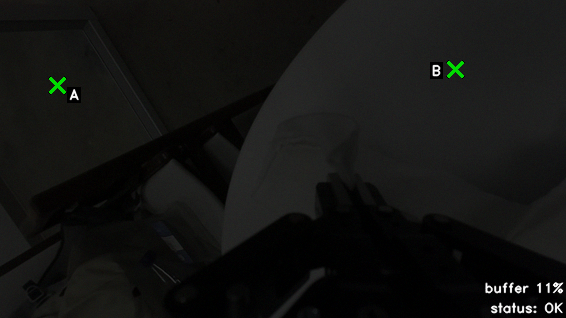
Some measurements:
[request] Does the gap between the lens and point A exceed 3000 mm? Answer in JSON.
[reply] {"estimate": false}
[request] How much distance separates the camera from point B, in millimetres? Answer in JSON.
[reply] {"estimate_mm": 250}
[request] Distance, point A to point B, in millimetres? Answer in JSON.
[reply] {"estimate_mm": 1993}
